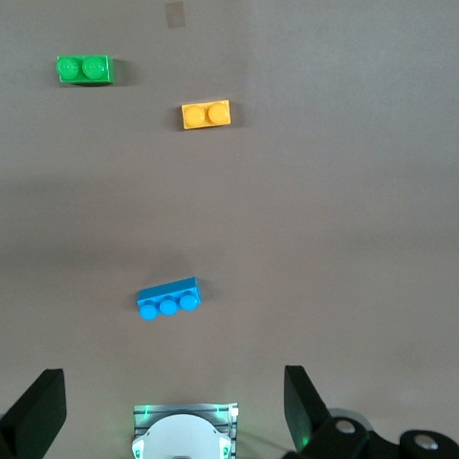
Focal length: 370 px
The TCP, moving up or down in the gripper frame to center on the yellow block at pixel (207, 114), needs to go 0.191 m up.
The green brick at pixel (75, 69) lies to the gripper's left.
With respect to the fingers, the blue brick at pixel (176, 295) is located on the left.
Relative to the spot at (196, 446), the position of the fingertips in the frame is higher.
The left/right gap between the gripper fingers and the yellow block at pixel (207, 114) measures 0.019 m right.
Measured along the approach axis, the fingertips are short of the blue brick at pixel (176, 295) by 0.407 m.
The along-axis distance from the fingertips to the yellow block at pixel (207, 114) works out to 0.346 m.
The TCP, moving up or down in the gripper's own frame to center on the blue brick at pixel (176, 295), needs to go 0.070 m down.
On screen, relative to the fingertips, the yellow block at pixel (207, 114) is higher.
